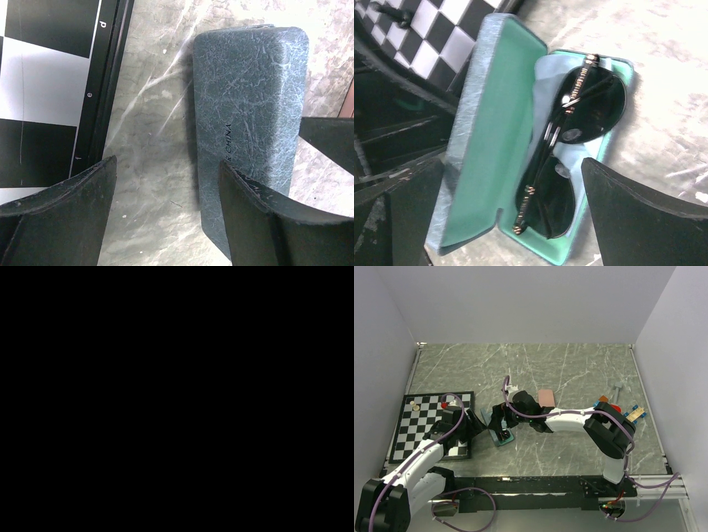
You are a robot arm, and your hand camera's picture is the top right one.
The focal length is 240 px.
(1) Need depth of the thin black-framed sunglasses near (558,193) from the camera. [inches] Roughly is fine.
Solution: About 7 inches.
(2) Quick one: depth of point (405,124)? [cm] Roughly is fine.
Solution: About 15 centimeters.
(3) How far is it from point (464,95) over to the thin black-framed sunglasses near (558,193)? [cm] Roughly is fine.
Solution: I'd say 10 centimeters.
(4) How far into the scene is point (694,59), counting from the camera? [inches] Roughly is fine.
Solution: Close to 6 inches.
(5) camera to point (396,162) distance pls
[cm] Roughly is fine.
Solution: 15 centimeters from the camera.
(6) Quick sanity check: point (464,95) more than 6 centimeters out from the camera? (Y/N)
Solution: Y
